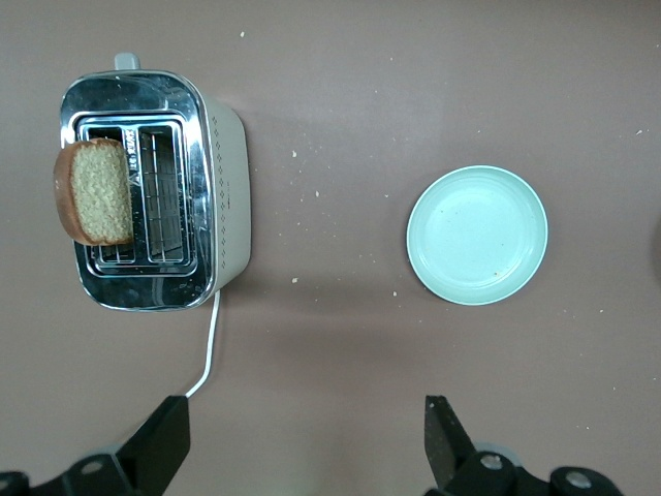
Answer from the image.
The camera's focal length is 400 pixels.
Question: Estimate the blue plate's real width, not how big it looks in the image.
Answer: approximately 196 millimeters

Question: What would you say the width of the bread slice is?
Answer: approximately 71 millimeters

Question: Is the blue plate or is the bread slice the farther one from the camera?
Answer: the blue plate

